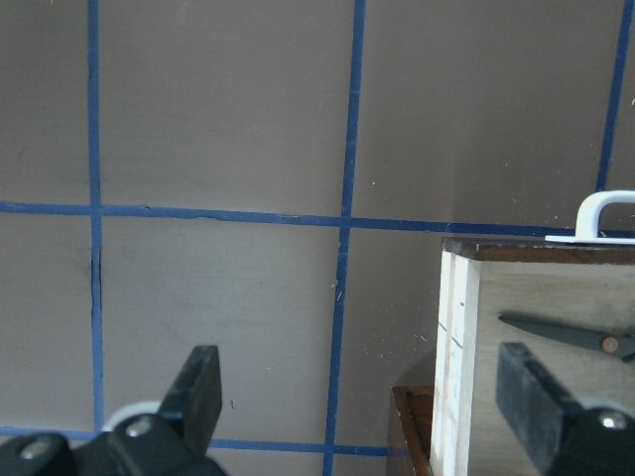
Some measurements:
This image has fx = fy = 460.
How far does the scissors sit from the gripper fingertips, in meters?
0.267
